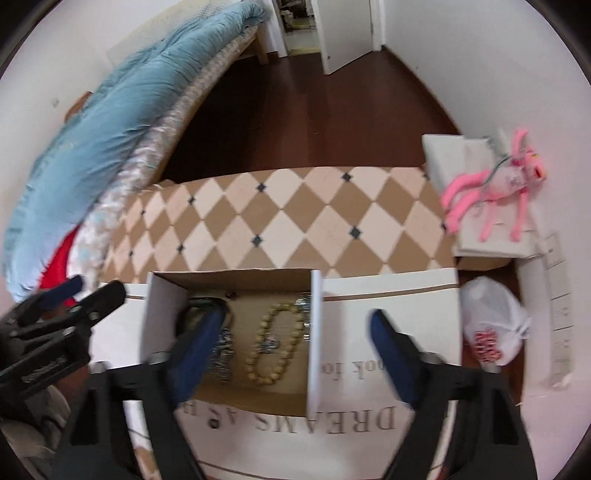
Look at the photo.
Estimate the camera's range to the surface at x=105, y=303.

About 107 millimetres

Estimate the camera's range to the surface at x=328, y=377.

About 207 millimetres

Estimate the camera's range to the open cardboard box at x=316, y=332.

About 162 millimetres

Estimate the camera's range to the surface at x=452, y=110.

About 743 millimetres

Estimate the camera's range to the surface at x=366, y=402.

About 188 millimetres

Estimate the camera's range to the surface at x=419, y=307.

About 215 millimetres

